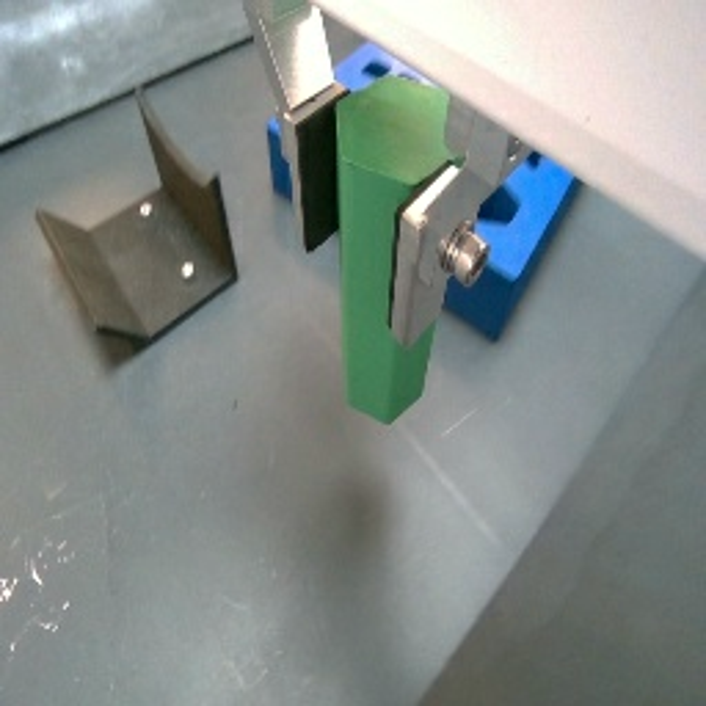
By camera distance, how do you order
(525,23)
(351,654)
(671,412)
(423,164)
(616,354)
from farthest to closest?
1. (616,354)
2. (671,412)
3. (351,654)
4. (423,164)
5. (525,23)

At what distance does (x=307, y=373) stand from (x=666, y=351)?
0.830 feet

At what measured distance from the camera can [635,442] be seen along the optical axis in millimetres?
253

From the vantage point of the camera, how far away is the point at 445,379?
304mm

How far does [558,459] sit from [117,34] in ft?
1.777

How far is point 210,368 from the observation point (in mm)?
308

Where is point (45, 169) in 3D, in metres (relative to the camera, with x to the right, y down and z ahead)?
(-0.295, -0.135, 0.419)

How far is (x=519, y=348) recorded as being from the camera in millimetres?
317

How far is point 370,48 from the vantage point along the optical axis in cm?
42.8

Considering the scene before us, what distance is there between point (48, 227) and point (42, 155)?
0.155 metres

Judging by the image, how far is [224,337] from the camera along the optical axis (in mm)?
321

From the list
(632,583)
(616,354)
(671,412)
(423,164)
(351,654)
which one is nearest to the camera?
(423,164)

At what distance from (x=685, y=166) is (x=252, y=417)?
0.861 ft

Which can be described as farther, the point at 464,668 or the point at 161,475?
the point at 161,475

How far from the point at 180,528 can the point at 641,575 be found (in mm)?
238

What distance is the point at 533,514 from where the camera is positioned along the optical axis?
0.846ft

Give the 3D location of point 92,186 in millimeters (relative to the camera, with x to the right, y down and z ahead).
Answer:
(-241, -119, 407)

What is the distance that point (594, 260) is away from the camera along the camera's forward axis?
36.1 cm

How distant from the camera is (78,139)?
44.3 cm

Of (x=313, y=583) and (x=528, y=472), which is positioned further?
(x=528, y=472)

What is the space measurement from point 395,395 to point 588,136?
12.3cm

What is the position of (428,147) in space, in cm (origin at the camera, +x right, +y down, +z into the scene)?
(2.3, -4.2, 11.7)

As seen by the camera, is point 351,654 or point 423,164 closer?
point 423,164
